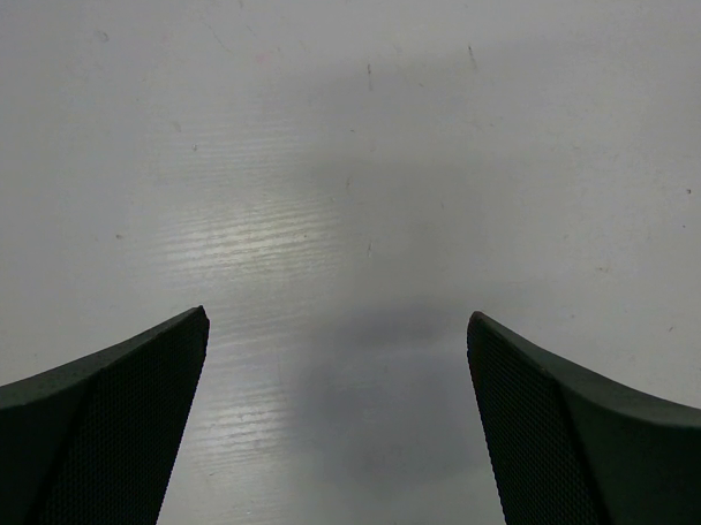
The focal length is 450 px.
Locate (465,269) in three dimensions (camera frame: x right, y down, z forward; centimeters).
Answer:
(6.8, 0.4, 26.5)

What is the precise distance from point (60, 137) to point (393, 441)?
256 mm

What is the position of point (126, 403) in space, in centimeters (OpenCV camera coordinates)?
(-4.8, 3.1, 9.7)

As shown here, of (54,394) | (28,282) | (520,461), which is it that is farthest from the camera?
(28,282)

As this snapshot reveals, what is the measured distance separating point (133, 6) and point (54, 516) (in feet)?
0.899

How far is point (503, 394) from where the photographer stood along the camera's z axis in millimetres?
111

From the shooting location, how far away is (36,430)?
0.070 metres

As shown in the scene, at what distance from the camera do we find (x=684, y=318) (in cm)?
27.5

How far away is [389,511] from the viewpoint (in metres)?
0.256

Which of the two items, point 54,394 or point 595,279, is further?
point 595,279

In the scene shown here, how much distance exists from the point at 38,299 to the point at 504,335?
249 mm

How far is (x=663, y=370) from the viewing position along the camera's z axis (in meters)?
0.272

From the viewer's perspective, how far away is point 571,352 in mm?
268

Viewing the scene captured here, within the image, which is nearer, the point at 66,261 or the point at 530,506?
the point at 530,506

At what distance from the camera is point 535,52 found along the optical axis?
0.276 meters

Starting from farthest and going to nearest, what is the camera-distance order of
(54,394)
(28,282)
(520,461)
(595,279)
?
(595,279) > (28,282) > (520,461) > (54,394)

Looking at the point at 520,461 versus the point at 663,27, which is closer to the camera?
the point at 520,461

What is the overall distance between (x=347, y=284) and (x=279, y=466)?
0.359ft

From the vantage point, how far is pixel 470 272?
0.266 metres

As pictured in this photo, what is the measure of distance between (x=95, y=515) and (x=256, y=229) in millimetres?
184

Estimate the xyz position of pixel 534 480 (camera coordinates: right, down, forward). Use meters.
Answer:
(0.038, 0.045, 0.092)

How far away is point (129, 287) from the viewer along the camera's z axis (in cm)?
25.1

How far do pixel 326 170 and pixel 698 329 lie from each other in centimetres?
24.8
